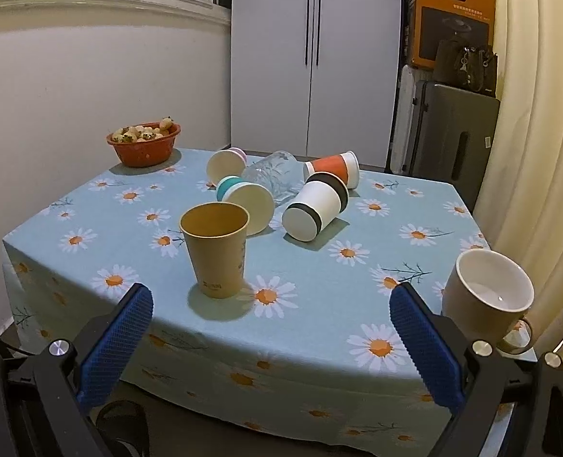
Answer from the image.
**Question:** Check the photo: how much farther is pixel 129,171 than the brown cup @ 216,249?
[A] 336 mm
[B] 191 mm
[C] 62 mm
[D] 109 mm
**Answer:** [A] 336 mm

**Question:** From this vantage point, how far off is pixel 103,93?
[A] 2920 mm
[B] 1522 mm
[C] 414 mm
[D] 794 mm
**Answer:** [D] 794 mm

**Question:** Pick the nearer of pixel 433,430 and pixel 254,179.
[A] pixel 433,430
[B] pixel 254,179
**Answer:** [A] pixel 433,430

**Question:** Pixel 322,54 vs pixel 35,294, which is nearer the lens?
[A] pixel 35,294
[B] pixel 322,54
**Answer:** [A] pixel 35,294

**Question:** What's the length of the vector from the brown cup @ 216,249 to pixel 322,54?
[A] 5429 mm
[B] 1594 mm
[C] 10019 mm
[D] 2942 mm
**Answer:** [B] 1594 mm

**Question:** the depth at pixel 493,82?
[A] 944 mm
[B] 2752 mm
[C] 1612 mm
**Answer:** [A] 944 mm

